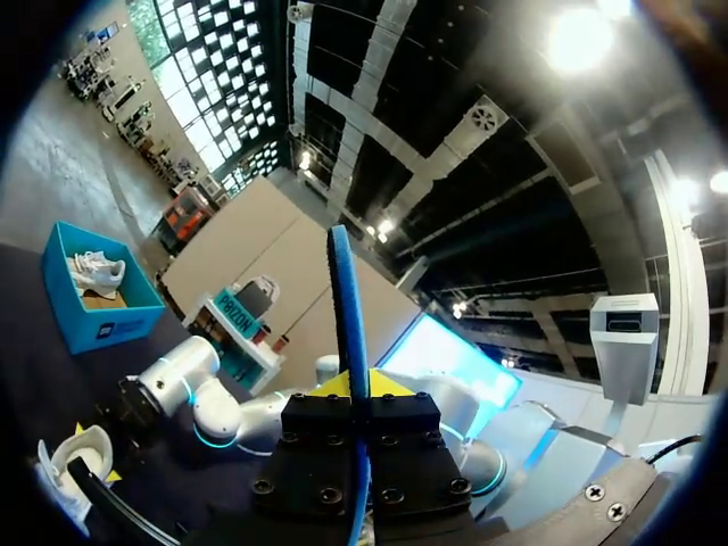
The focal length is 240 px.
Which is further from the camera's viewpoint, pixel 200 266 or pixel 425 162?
pixel 425 162

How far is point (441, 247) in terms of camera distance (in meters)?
7.508

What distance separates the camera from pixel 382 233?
8.963 meters

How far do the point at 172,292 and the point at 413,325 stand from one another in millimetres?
2535

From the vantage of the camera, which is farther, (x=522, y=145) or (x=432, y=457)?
(x=522, y=145)

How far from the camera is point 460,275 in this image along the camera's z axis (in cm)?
783.6

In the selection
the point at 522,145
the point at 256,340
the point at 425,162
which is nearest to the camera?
the point at 256,340

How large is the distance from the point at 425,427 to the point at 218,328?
188.2 centimetres

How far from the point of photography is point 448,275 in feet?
27.131

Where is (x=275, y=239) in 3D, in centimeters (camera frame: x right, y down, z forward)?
(-87.9, -40.2, 232.7)

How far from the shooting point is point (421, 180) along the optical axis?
234.64 inches

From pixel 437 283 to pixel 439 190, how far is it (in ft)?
13.532

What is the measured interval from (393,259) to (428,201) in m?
3.546

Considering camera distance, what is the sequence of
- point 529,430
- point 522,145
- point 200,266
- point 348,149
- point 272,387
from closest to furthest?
point 529,430 < point 272,387 < point 200,266 < point 522,145 < point 348,149

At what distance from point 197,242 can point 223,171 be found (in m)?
6.669

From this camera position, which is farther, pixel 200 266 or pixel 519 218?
pixel 519 218

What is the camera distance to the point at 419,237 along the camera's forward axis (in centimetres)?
791.9

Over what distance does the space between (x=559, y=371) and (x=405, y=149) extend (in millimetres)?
9709

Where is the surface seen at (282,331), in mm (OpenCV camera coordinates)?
(-726, 483, 2086)

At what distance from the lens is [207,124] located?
5138 millimetres

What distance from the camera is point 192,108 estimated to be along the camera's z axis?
4.289 metres

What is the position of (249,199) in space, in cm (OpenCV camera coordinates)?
(-126.7, -89.3, 240.4)

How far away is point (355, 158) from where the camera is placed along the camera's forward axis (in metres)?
6.965
